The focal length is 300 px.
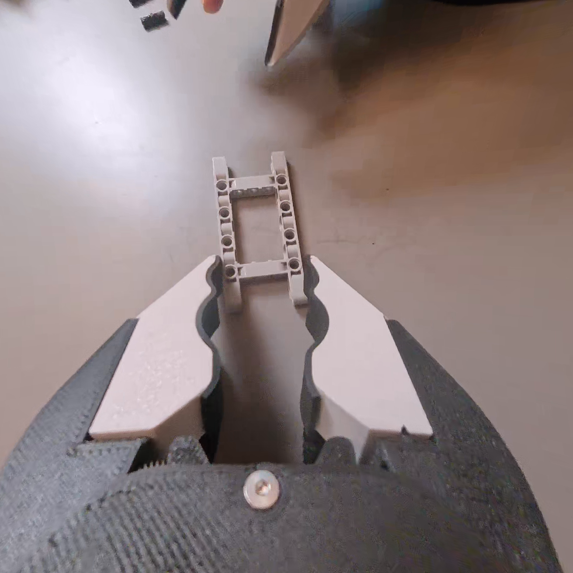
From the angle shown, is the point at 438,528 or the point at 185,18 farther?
the point at 185,18

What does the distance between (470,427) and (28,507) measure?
0.283 ft

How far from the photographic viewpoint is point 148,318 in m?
0.09

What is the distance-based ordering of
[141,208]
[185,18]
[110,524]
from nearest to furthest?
[110,524] < [141,208] < [185,18]

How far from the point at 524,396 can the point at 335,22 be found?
247 millimetres

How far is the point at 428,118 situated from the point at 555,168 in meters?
0.08

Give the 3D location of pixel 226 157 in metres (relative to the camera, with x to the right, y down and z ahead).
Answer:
(-0.036, -0.075, 0.170)

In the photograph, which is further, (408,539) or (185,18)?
(185,18)

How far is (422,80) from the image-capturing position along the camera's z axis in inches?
7.64

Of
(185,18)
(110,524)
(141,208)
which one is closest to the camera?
(110,524)

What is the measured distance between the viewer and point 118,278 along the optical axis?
0.15 m

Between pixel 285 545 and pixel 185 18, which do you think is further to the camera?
pixel 185 18

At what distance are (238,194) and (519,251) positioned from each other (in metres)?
0.15

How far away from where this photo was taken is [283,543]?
0.145ft

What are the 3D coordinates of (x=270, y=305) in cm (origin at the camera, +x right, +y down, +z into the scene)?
(-0.9, 0.9, 15.1)

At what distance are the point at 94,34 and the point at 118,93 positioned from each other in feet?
0.17

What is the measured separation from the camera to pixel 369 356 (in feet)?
0.27

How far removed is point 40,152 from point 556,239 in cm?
29.3

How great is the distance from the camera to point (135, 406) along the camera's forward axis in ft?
0.21

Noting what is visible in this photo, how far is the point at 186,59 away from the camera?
18.6cm

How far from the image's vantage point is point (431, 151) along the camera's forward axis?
0.18 meters

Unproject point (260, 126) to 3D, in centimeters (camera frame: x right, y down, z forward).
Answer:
(-1.7, -9.6, 17.7)

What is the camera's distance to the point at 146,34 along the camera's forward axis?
0.19m
